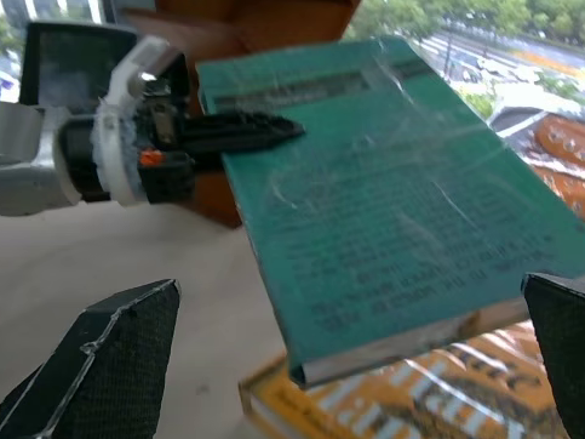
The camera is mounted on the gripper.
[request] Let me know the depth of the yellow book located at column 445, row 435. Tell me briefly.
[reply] The depth is 24.7 cm.
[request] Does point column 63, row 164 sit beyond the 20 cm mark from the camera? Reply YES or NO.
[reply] YES
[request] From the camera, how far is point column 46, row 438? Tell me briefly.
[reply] Depth: 6.0 cm.
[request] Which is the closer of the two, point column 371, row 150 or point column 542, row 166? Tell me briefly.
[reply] point column 371, row 150
